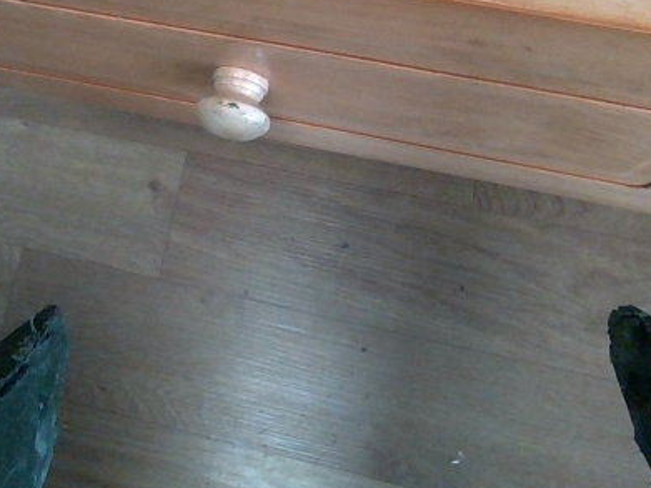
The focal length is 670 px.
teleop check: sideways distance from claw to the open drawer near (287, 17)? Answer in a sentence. The side offset from the fingertips to the open drawer near (287, 17) works out to 4 mm left.
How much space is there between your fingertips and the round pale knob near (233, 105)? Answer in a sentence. The distance from the fingertips to the round pale knob near (233, 105) is 113 mm.
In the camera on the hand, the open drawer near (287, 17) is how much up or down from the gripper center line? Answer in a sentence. In the tool frame, the up-or-down offset from the tool line to the open drawer near (287, 17) is 21 mm up.
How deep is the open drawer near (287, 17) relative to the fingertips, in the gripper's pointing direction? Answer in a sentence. Counting only the direction the gripper points, the open drawer near (287, 17) is ahead of the jaw tips by 88 mm.
